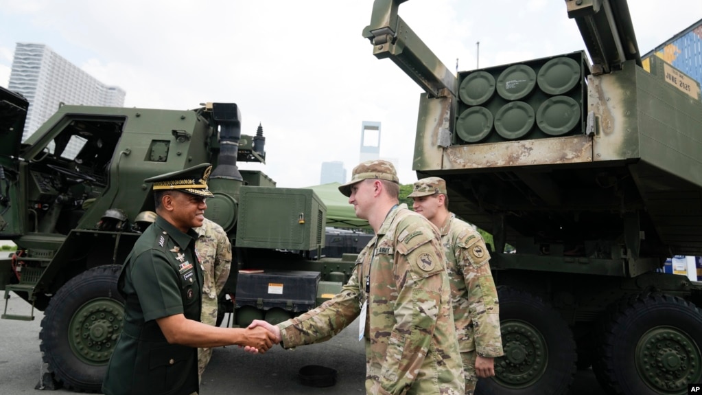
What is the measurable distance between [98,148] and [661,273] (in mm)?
6610

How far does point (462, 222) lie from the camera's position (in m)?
3.30

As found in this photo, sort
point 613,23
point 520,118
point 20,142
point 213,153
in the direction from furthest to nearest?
point 213,153 → point 20,142 → point 520,118 → point 613,23

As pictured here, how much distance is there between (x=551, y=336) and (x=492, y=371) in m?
1.51

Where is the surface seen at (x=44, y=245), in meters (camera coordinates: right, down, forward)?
(-3.24, 0.51, 4.82)

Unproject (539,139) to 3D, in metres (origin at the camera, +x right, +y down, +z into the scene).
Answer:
(1.54, -0.47, 3.72)

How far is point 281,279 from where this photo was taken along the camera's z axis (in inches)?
183

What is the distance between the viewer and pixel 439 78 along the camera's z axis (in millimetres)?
4156

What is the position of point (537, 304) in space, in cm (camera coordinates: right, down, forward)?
(168, 96, 410)

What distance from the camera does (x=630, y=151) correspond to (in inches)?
130

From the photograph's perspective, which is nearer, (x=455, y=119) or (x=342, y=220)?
(x=455, y=119)

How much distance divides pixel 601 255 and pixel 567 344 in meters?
1.03

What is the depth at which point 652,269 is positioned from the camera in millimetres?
4812

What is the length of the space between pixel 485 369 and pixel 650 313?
2143 millimetres

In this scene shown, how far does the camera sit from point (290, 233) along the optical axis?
474 centimetres

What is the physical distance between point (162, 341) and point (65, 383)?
3339mm

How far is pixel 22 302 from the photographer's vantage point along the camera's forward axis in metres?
9.41

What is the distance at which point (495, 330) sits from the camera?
9.32 feet

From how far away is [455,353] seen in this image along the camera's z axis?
175 cm

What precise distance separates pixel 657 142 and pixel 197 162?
4.54 metres

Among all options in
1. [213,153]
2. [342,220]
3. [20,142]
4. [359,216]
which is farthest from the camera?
[342,220]

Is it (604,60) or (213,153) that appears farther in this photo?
(213,153)

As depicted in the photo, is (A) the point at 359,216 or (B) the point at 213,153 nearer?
(A) the point at 359,216
